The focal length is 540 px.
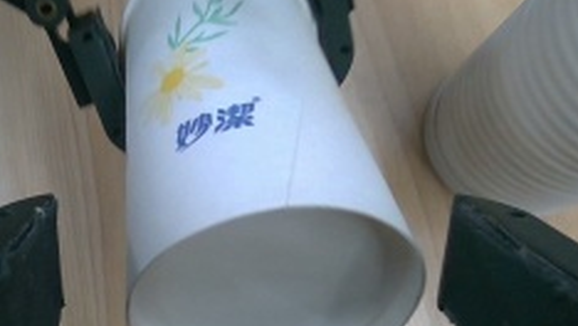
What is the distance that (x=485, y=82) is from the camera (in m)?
0.200

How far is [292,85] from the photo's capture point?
10.9 cm

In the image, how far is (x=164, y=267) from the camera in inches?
3.70

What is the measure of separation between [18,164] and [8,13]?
73mm

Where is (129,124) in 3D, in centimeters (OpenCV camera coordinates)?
(-3.6, -0.9, 11.9)

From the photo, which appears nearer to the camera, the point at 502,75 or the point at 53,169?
the point at 502,75

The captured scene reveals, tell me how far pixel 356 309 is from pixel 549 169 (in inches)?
4.13

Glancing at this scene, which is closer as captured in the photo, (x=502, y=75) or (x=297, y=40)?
(x=297, y=40)

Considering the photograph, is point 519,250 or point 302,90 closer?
point 519,250

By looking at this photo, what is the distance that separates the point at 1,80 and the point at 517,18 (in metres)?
0.202

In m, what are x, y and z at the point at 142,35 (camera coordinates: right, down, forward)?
(-0.036, -0.031, 0.129)

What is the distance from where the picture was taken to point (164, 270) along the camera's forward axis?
9.4 centimetres

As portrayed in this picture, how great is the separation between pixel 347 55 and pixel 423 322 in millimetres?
117

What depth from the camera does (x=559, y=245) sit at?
0.083m

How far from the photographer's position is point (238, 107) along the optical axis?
103 millimetres

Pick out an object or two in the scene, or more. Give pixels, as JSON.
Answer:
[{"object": "paper cup", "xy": [263, 233]}]

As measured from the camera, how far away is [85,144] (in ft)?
0.718

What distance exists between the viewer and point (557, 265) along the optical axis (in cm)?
7.8
